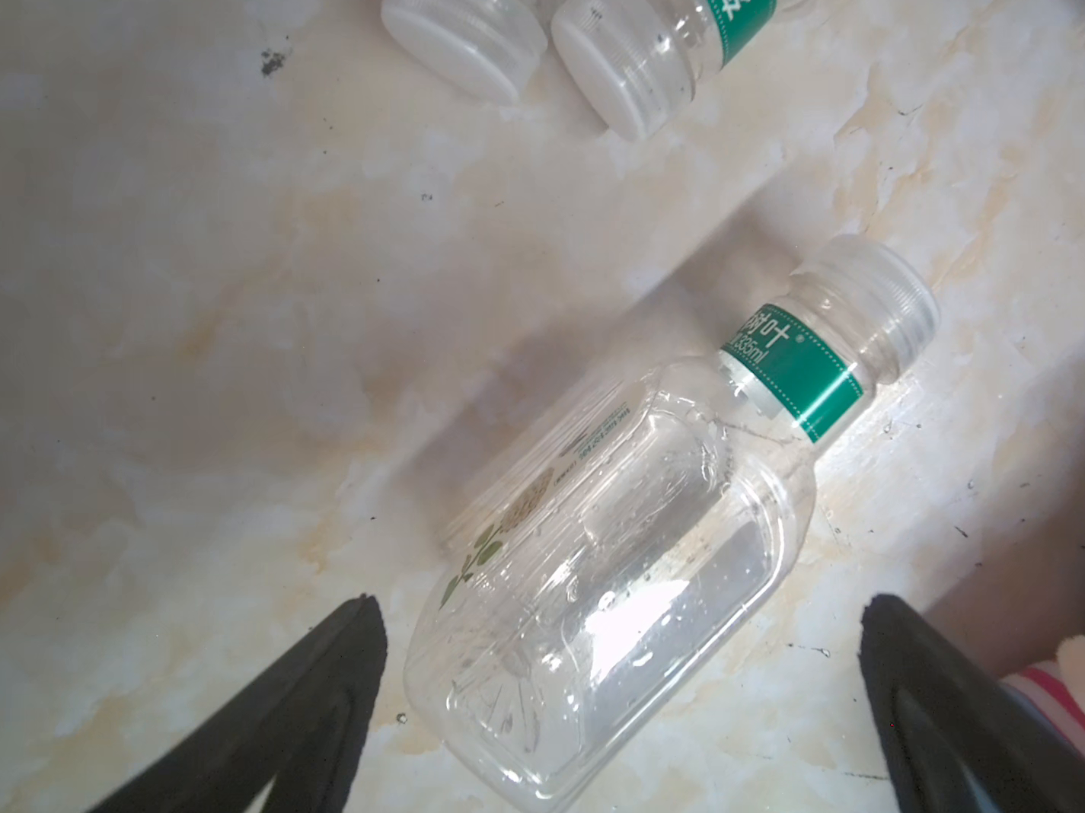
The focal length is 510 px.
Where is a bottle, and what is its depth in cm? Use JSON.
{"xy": [581, 575], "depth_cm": 12.4}
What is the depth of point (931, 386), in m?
0.19
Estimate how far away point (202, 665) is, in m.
0.17
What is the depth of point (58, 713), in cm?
16.7
